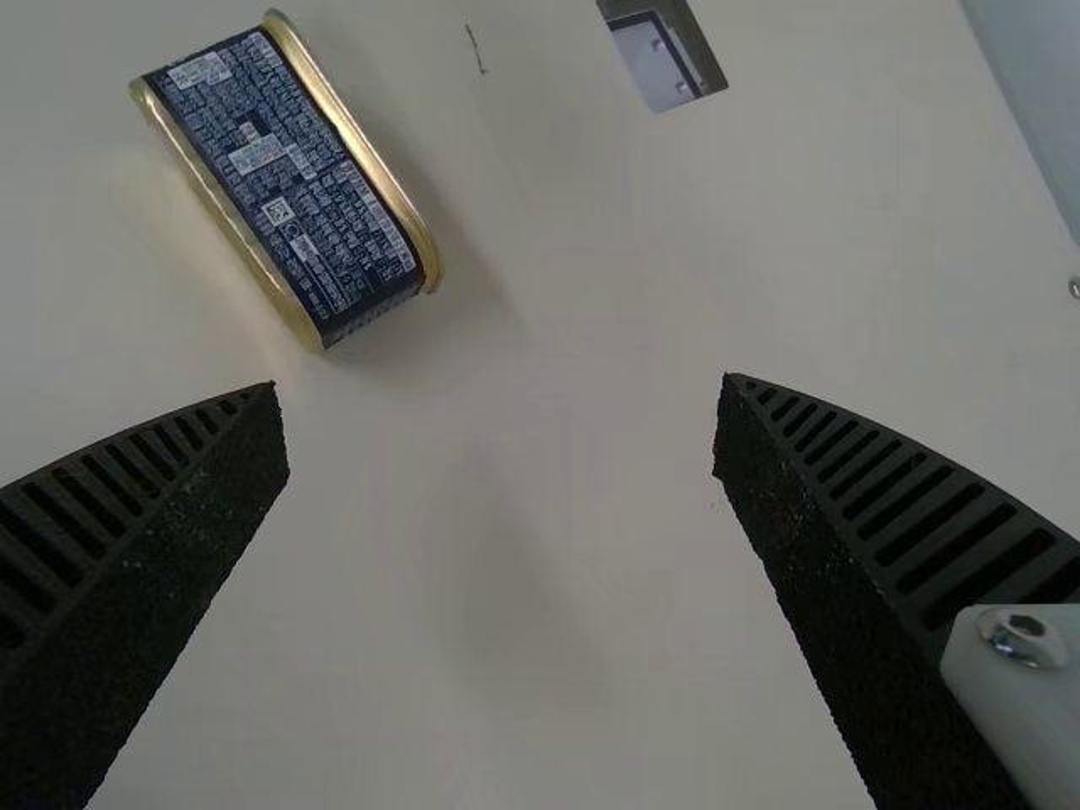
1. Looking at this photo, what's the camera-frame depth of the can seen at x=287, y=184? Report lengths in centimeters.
~19.9 centimeters.
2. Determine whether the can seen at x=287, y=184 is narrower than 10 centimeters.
Yep.
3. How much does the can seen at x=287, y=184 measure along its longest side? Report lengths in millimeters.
~93 millimeters.
